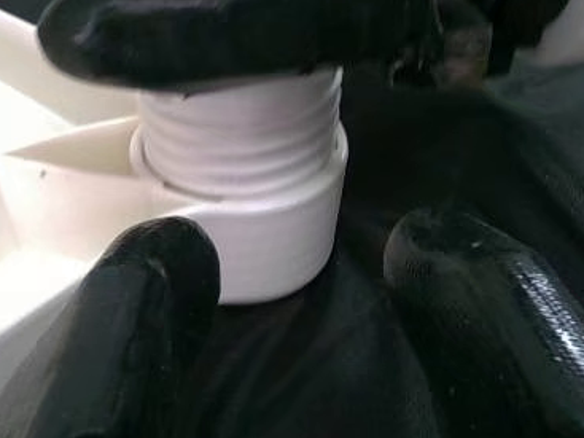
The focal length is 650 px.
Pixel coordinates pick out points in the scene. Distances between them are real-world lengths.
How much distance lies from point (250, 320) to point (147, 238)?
0.202ft

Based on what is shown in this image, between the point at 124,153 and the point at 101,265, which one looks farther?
the point at 124,153

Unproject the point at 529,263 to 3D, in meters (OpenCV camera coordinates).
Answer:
(0.025, 0.005, 0.072)

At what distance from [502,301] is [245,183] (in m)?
0.07

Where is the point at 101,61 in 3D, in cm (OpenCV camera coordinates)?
(-2.8, -2.3, 9.4)

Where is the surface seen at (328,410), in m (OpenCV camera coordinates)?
(0.007, 0.037, 0.128)

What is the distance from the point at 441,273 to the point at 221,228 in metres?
0.06

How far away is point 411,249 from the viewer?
0.286 feet

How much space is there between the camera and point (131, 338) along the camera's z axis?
0.210 feet

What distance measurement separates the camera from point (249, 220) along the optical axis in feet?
0.43

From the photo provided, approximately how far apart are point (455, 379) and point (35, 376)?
0.04 metres

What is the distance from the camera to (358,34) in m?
0.10

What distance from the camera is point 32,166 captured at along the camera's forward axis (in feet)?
0.45

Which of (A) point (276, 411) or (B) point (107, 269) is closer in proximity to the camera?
(B) point (107, 269)

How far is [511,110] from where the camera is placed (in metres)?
0.21

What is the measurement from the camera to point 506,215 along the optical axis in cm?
17.3

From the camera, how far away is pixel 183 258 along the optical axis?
0.09 metres

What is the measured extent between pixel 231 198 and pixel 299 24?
0.152 feet

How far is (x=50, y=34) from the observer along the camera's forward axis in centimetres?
9.6

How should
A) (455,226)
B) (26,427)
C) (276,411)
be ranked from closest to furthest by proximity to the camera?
(26,427), (455,226), (276,411)

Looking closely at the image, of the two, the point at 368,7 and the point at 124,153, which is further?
the point at 124,153

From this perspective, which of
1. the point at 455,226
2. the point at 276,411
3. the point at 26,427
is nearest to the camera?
the point at 26,427
